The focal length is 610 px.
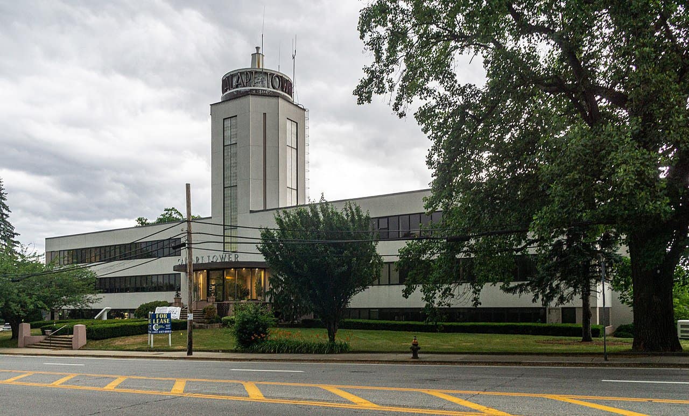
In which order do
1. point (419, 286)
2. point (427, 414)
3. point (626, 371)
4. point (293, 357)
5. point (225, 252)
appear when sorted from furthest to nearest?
point (225, 252)
point (419, 286)
point (293, 357)
point (626, 371)
point (427, 414)

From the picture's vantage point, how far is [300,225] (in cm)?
2772

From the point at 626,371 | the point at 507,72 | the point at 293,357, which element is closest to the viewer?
the point at 626,371

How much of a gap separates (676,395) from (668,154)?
8.38m

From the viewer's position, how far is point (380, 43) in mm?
22078

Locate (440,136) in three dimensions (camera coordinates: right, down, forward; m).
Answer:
(3.41, -2.53, 21.67)

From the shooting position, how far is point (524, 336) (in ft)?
110

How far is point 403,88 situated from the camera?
2214cm

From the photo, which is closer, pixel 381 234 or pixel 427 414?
pixel 427 414

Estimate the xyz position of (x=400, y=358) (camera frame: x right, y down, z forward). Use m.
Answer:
(2.01, 5.38, 21.77)

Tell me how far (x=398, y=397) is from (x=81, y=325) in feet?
93.3

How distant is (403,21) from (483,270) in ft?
30.9

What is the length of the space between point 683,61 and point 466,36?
21.6 ft

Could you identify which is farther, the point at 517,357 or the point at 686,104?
the point at 517,357

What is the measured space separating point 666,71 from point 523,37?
15.1 feet

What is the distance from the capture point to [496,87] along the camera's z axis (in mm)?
19797

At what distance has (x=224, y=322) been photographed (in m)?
41.7

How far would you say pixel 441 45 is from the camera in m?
21.7

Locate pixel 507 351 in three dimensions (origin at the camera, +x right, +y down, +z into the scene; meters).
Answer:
(6.17, 5.43, 23.05)

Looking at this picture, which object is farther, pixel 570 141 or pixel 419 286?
pixel 419 286

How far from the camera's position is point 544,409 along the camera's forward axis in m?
10.3

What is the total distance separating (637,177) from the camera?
15578 mm

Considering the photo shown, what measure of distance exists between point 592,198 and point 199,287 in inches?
1522
